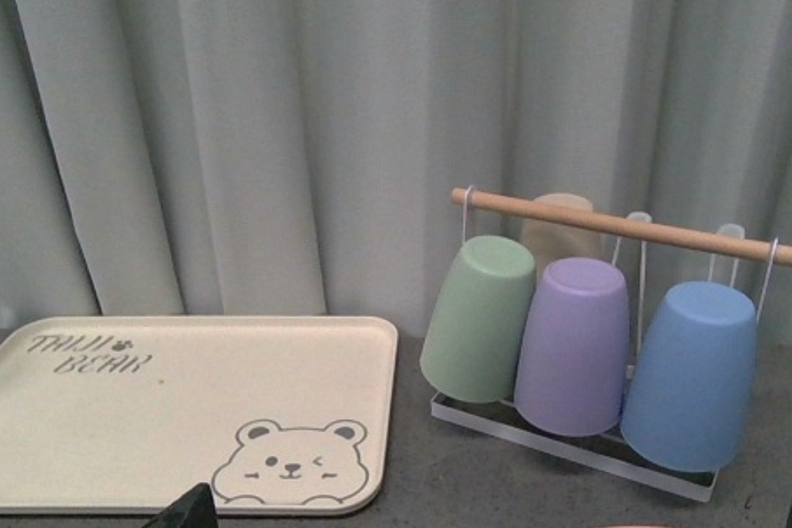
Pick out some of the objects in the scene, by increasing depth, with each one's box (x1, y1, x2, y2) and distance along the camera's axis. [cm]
1. blue cup: [621, 281, 757, 472], 42.7 cm
2. purple cup: [514, 257, 629, 437], 46.1 cm
3. green cup: [420, 236, 535, 404], 49.3 cm
4. beige cup: [519, 192, 603, 276], 55.1 cm

